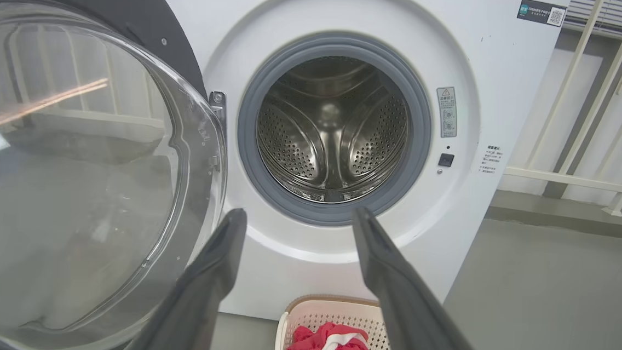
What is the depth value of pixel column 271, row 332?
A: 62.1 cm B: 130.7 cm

A: 62.1 cm

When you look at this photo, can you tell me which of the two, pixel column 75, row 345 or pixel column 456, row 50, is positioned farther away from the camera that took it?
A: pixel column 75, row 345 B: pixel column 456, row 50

B: pixel column 456, row 50

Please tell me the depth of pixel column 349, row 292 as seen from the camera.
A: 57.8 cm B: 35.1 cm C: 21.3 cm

A: 57.8 cm

